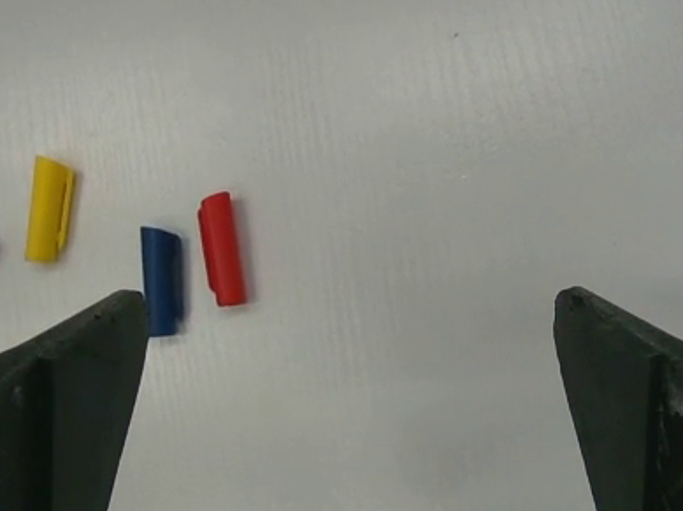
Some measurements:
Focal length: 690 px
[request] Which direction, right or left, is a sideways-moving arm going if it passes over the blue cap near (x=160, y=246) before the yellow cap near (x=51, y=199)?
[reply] left
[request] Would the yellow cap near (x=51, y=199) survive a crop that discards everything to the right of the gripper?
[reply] yes
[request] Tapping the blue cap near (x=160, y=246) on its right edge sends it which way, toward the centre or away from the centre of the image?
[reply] away from the centre
